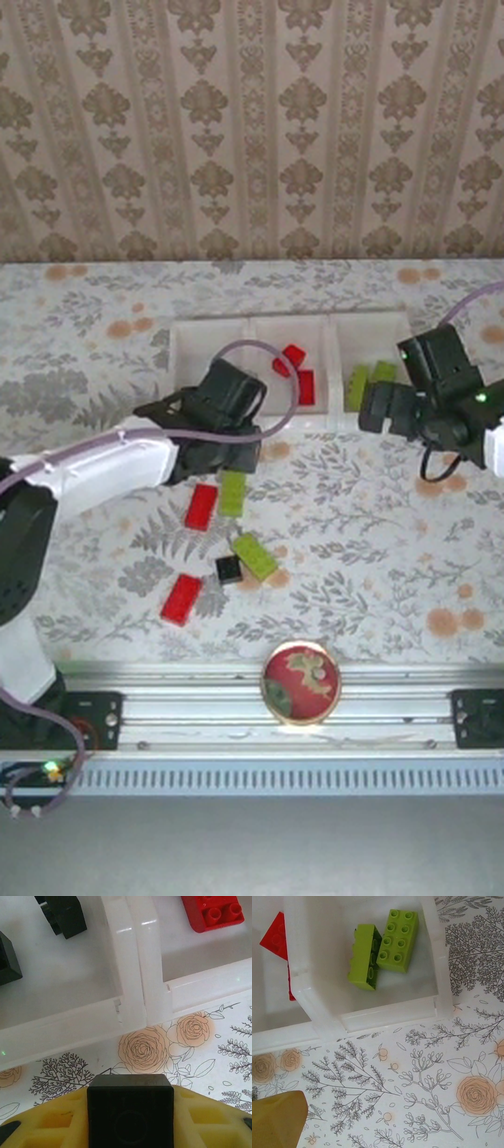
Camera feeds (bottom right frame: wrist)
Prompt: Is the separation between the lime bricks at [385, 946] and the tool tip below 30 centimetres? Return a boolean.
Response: true

